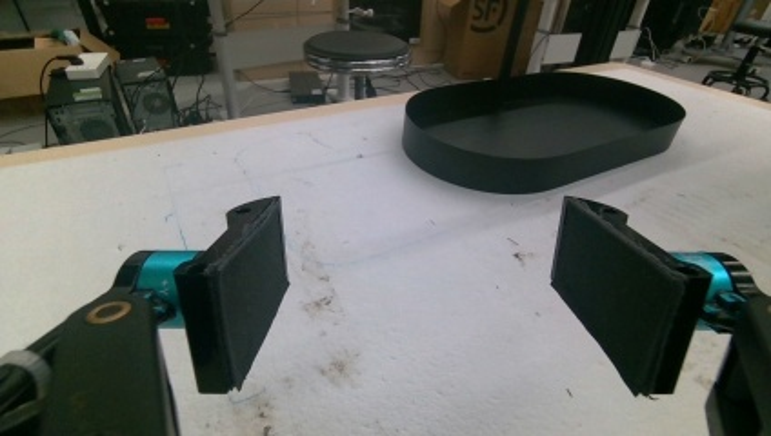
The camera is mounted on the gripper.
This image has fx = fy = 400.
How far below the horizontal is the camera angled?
~36°

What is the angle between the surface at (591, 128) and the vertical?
~89°

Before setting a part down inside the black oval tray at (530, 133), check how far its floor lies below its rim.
~0.031 meters

